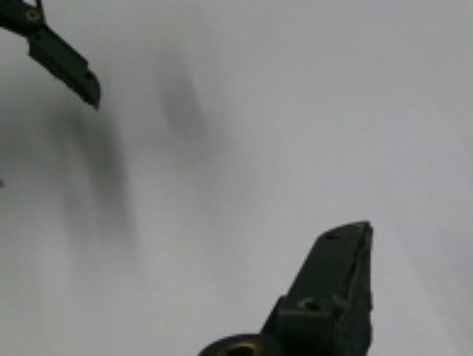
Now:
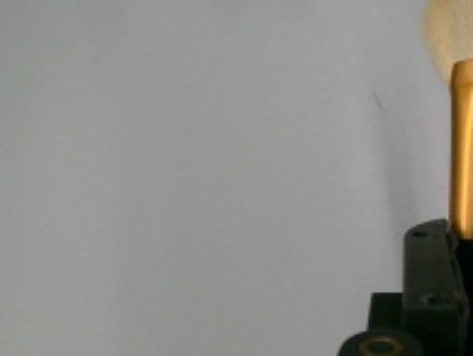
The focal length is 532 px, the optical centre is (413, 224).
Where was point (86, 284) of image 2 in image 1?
out of view
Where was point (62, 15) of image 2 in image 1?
out of view
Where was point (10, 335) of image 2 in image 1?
out of view
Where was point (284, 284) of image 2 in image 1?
out of view
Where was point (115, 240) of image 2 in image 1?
out of view
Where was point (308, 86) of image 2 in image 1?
out of view
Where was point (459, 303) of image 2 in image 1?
on the gripper
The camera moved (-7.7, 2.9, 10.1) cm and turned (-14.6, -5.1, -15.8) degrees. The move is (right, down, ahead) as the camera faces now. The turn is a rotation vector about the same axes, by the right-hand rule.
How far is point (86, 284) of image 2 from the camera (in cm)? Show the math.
Match in image 1: out of view, so can't triangulate
Depth ≈ 15.5 cm
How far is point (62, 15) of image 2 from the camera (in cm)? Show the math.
Match in image 1: out of view, so can't triangulate
Depth ≈ 19.2 cm
